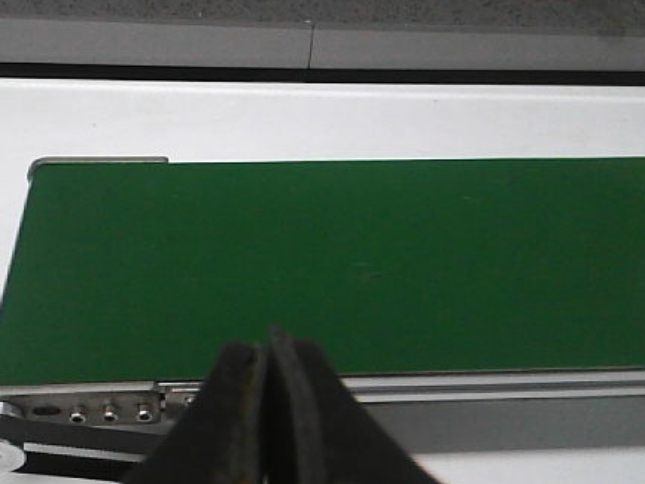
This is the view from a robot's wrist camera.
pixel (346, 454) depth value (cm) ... 7.8
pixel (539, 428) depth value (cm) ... 41.2
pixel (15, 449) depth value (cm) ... 29.9
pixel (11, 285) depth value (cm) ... 35.2
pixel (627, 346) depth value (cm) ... 36.5
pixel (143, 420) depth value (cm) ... 32.4
